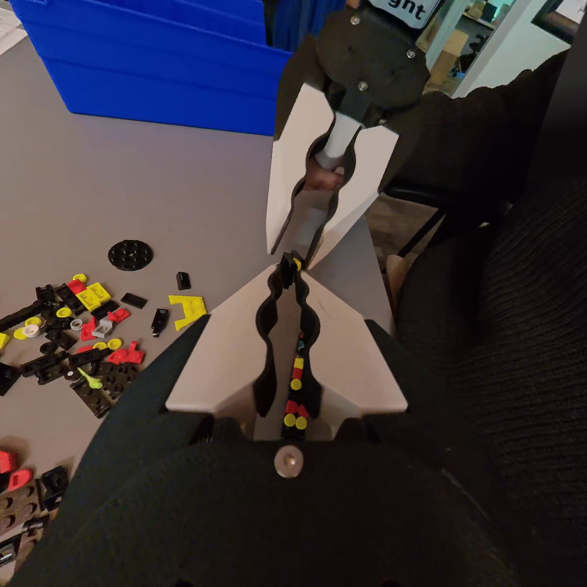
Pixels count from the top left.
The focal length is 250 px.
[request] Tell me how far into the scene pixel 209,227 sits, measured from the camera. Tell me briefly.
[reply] Roughly 9.9 inches from the viewpoint.
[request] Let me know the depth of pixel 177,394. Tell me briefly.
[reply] Close to 2.6 inches.
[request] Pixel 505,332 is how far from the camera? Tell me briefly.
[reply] It's roughly 7.0 inches from the lens.
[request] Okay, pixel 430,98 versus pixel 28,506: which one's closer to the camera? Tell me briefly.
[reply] Closer: pixel 28,506
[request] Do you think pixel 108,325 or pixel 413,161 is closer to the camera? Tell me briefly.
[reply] That's pixel 108,325.
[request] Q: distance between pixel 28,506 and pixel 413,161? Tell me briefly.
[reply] Around 15.9 inches.
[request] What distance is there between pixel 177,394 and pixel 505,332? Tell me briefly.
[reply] roughly 8.5 inches
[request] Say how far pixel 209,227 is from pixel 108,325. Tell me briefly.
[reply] I'd say 5.0 inches.
